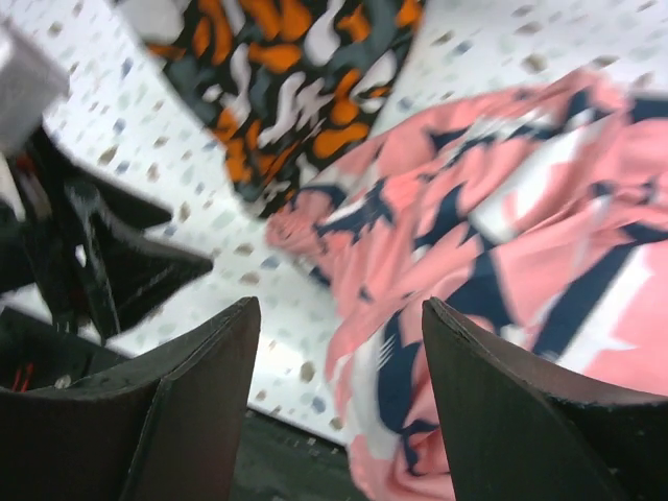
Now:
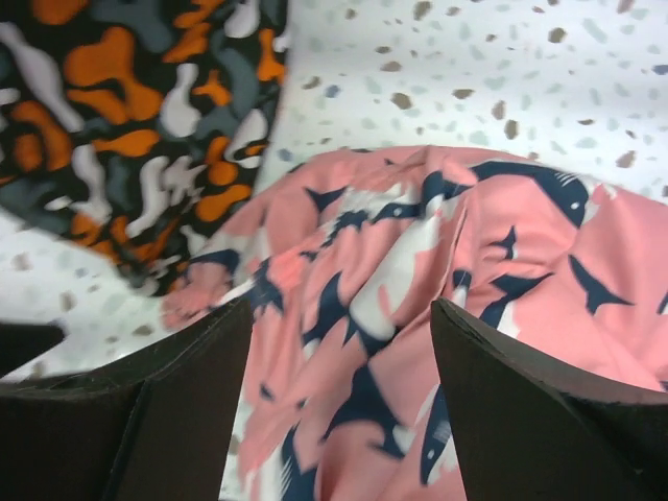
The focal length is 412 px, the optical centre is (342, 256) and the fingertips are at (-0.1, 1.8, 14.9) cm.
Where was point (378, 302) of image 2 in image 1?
[505, 206]
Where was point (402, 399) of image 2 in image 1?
[516, 298]
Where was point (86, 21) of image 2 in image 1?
out of view
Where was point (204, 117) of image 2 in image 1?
[343, 48]
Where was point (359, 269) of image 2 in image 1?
[484, 182]
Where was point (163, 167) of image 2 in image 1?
[299, 86]
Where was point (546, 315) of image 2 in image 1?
out of view
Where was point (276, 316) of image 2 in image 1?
[384, 230]
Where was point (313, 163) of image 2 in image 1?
[435, 108]
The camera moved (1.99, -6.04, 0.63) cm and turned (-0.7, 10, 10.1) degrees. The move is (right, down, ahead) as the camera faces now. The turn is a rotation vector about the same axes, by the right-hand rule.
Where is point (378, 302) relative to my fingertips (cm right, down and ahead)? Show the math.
In image 1: (505, 206)
Lens distortion: small
Corrected for the turn = (505, 206) rotated by (0.7, -10, -10.1) degrees = (416, 183)
Parallax in y = 183 - 302 = -119 px
Pixels from centre = 183 - 256 = -73 px
Depth = (focal length × move down - pixels from centre × move ahead) / parallax = (412 × (-6.04) - (-73) × 0.63) / (-119) = (-2488.48 - (-45.99)) / (-119) = -2442.49 / (-119) = 20.5 cm
Right of the camera = (x - centre x) × depth / focal length = (378 - 342) × 20.5 / 412 = 1.8 cm
Down from the camera = (y - centre y) × depth / focal length = (302 - 256) × 20.5 / 412 = 2.3 cm
Offset = (right, down, depth) - fingertips = (1.8, 2.3, 20.5) - (-0.1, 1.8, 14.9) = (1.9, 0.5, 5.6) cm
Is that point where the fingertips would close? no
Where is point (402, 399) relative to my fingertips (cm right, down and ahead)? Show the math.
In image 1: (516, 298)
Lens distortion: small
Corrected for the turn = (516, 298) rotated by (0.7, -10, -10.1) degrees = (440, 267)
Parallax in y = 267 - 399 = -132 px
Pixels from centre = 267 - 256 = 11 px
Depth = (focal length × move down - pixels from centre × move ahead) / parallax = (412 × (-6.04) - 11 × 0.63) / (-132) = (-2488.48 - 6.93) / (-132) = -2495.41 / (-132) = 18.9 cm
Right of the camera = (x - centre x) × depth / focal length = (402 - 342) × 18.9 / 412 = 2.8 cm
Down from the camera = (y - centre y) × depth / focal length = (399 - 256) × 18.9 / 412 = 6.6 cm
Offset = (right, down, depth) - fingertips = (2.8, 6.6, 18.9) - (-0.1, 1.8, 14.9) = (2.9, 4.8, 4.0) cm
Is that point where the fingertips would close? no
